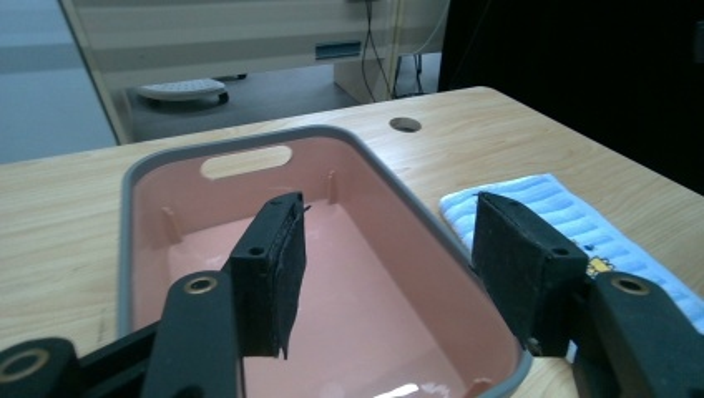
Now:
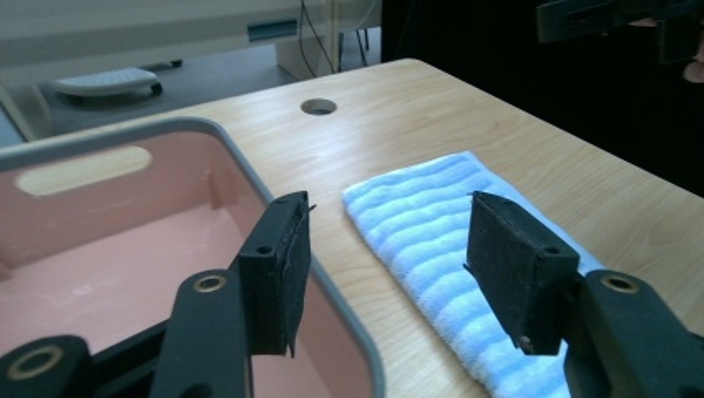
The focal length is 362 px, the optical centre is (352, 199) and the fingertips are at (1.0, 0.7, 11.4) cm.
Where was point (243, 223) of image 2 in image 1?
[358, 218]
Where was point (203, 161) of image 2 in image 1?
[331, 162]
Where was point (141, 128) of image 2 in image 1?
[292, 131]
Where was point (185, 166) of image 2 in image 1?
[315, 165]
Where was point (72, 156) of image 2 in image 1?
[238, 150]
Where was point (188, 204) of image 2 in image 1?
[310, 198]
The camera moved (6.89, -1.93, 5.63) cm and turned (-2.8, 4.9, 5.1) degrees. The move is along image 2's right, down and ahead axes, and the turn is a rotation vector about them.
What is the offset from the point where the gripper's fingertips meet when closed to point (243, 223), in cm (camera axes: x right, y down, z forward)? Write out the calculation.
Match in image 1: (358, 218)
Lens distortion: small
With the camera's turn undone = (358, 218) rotated by (2.8, -4.9, -5.1) degrees = (328, 201)
Shift in x = 328 - 243 = 85 px
Pixels from centre = 328 - 352 = -24 px
Depth = (focal length * move right - pixels from centre * move ahead) / shift = (362 * 6.89 - (-24) * 5.63) / 85 = (2494.18 - (-135.12)) / 85 = 2629.3 / 85 = 30.9 cm
Right of the camera = (x - centre x) * depth / focal length = (243 - 352) * 30.9 / 362 = -9.3 cm
Down from the camera = (y - centre y) * depth / focal length = (223 - 199) * 30.9 / 362 = 2.0 cm
From the fingertips = (right, down, depth) - fingertips = (-9.3, 2.0, 30.9) - (1.0, 0.7, 11.4) = (-10.3, 1.3, 19.5) cm
Between the fingers? no
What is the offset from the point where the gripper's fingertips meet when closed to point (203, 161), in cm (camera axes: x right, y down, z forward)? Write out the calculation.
Match in image 1: (331, 162)
Lens distortion: small
With the camera's turn undone = (331, 162) rotated by (2.8, -4.9, -5.1) degrees = (295, 147)
Shift in x = 295 - 203 = 92 px
Pixels from centre = 295 - 352 = -57 px
Depth = (focal length * move right - pixels from centre * move ahead) / shift = (362 * 6.89 - (-57) * 5.63) / 92 = (2494.18 - (-320.91)) / 92 = 2815.09 / 92 = 30.6 cm
Right of the camera = (x - centre x) * depth / focal length = (203 - 352) * 30.6 / 362 = -12.6 cm
Down from the camera = (y - centre y) * depth / focal length = (161 - 199) * 30.6 / 362 = -3.2 cm
From the fingertips = (right, down, depth) - fingertips = (-12.6, -3.2, 30.6) - (1.0, 0.7, 11.4) = (-13.6, -3.9, 19.2) cm
Between the fingers? no
